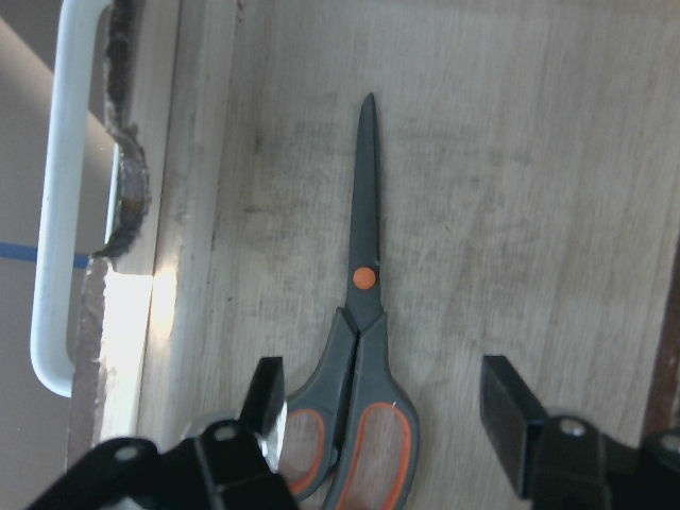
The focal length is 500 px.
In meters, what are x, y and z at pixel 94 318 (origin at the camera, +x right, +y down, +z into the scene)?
(-0.081, 0.021, 0.158)

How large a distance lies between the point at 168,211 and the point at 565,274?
0.17 m

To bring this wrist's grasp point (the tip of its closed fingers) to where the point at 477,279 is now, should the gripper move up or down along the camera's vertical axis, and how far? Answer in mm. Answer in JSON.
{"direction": "up", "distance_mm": 27}

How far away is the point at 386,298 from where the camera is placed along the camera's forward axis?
223mm

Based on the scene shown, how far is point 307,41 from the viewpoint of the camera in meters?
0.22

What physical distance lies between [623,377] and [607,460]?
143 millimetres

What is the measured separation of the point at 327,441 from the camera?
0.729ft

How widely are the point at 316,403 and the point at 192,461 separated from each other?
12.3cm

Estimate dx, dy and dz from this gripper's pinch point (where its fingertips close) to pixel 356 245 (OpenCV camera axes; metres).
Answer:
(-0.008, -0.042, 0.059)

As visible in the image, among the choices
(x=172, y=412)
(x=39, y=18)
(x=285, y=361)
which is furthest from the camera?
(x=39, y=18)

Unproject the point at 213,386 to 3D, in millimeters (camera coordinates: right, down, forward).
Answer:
(-62, 61, 229)

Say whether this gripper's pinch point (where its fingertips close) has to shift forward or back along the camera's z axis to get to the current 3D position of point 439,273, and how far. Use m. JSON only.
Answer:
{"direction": "forward", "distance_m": 0.062}

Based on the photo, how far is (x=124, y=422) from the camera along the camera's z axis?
0.18 meters

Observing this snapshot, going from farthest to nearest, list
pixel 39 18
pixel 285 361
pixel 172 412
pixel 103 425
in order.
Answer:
pixel 39 18, pixel 285 361, pixel 172 412, pixel 103 425

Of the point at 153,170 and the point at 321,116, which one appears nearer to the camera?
the point at 153,170

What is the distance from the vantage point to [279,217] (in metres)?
0.22

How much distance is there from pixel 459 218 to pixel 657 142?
91 mm

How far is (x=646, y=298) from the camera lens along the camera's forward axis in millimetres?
220

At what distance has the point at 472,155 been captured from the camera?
0.22 meters

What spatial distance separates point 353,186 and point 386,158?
0.062 feet

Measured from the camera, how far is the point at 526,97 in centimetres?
21.5

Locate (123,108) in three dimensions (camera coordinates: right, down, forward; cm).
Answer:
(-7.0, -4.5, 15.5)

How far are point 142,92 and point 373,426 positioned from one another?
0.544 feet

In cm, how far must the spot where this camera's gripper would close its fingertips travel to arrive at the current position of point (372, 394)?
6.4

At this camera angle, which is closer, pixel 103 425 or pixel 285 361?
pixel 103 425

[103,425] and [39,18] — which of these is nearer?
[103,425]

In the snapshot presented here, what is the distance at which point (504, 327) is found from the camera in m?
0.22
